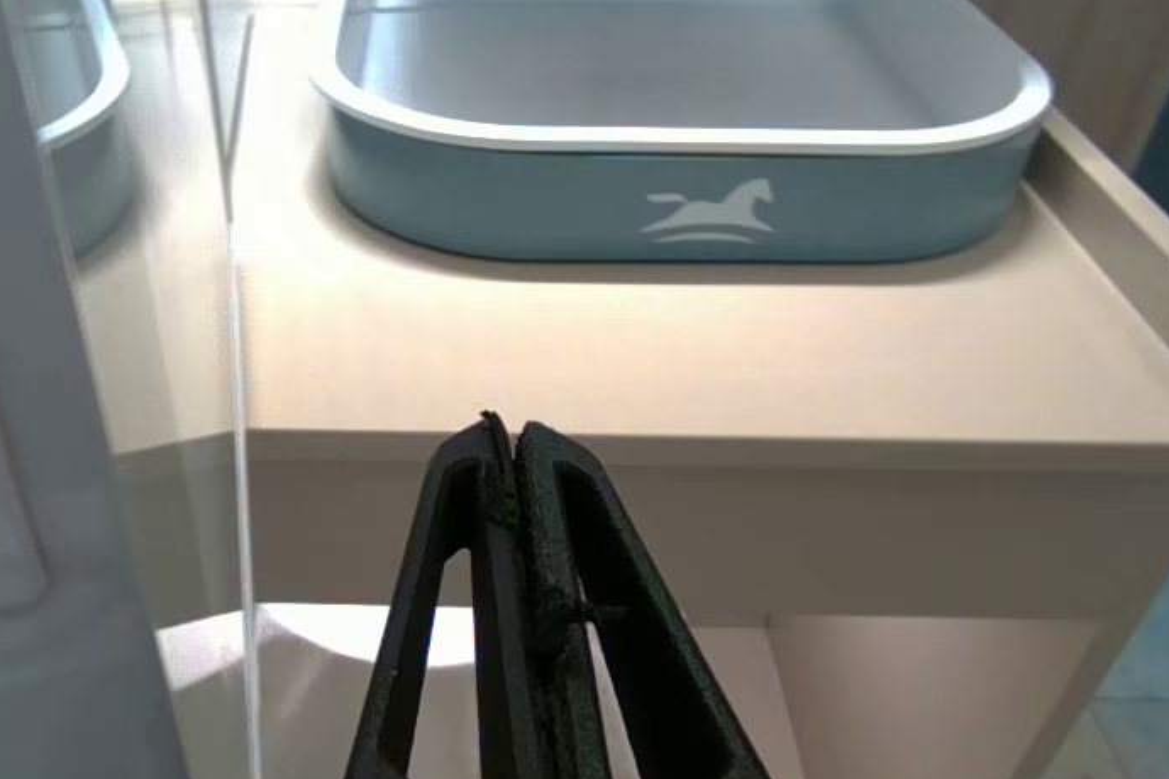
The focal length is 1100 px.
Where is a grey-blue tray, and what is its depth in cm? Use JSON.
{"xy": [671, 75], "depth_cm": 65.5}
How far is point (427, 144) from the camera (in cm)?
46.9
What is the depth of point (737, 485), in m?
0.414
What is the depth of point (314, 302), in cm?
46.4
